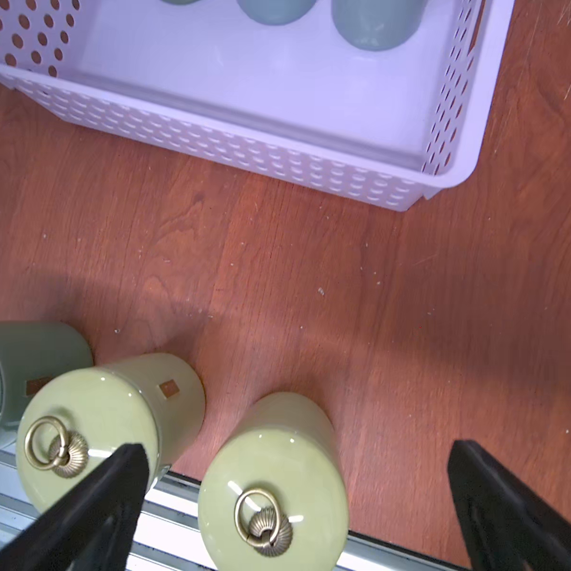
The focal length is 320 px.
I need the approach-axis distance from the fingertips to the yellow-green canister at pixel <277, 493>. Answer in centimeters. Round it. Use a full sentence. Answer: In the pointing direction, the distance still to close between the jaws and the yellow-green canister at pixel <277, 493> is 3 cm.
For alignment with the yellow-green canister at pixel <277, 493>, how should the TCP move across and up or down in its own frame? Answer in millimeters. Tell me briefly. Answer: Go 11 mm to the left and 64 mm down.
